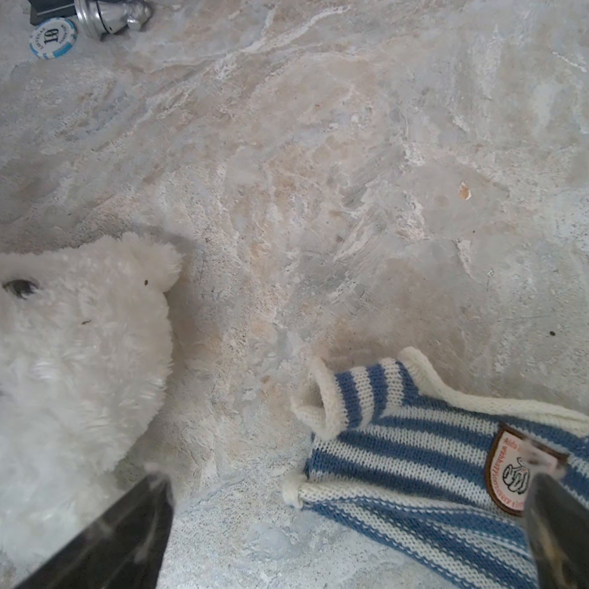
left-right and up-down from the gripper's centerline to the blue poker chip	Left by 24 cm, up by 12 cm.
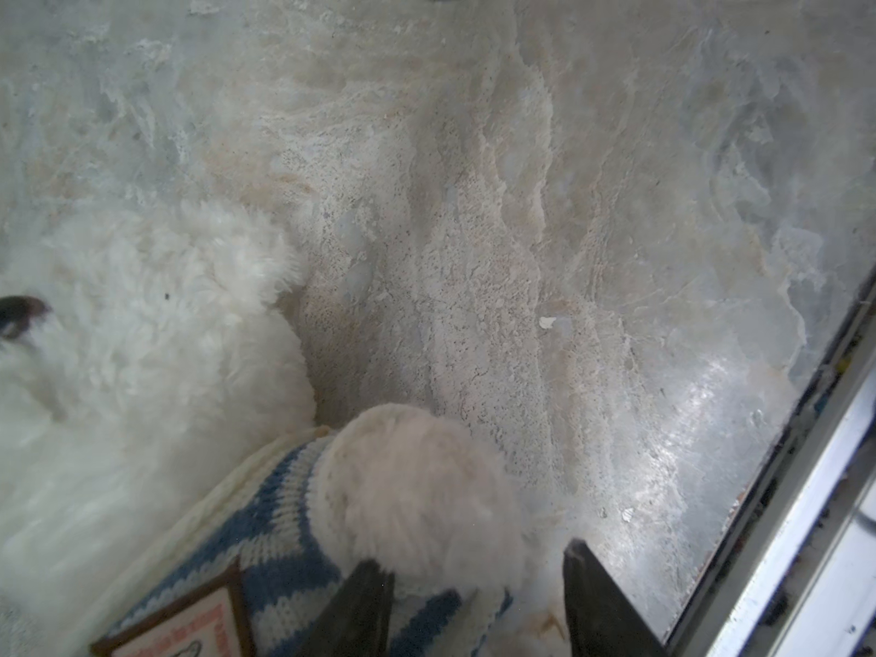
left-right and up-down from the gripper's centerline to the fluffy white plush teddy bear	Left by 10 cm, up by 3 cm.
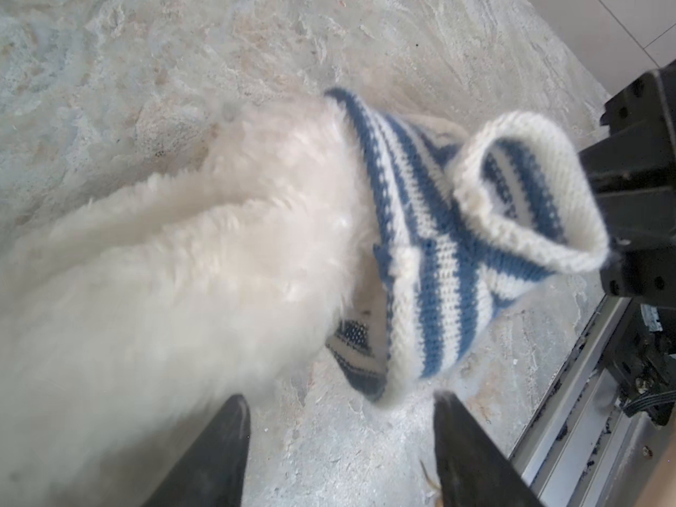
left-right and up-down from the gripper's centerline to the blue-and-white striped knitted shirt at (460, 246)	Right by 4 cm, up by 3 cm.
